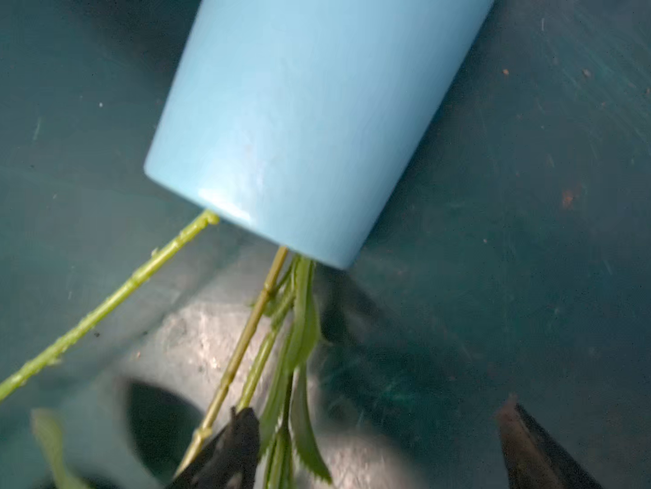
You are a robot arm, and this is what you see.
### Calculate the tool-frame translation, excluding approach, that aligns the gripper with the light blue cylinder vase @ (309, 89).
left 0.7in, up 3.5in

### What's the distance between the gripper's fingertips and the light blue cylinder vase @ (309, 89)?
3.8in

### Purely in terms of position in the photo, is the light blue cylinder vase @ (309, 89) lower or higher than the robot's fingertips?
higher

